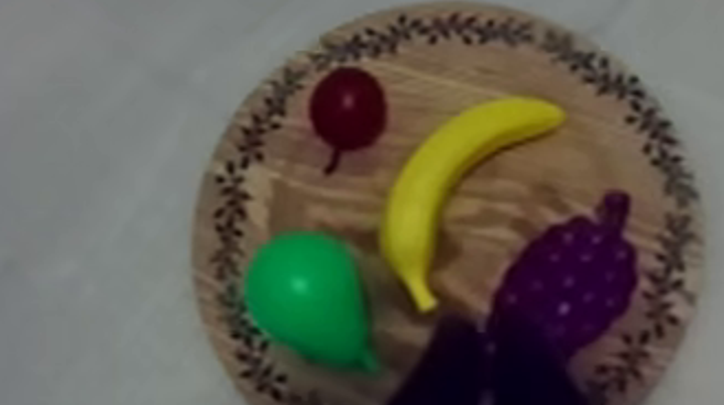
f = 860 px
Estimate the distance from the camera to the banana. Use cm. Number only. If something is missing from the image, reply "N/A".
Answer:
49.6
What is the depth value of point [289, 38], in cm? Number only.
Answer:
57.9
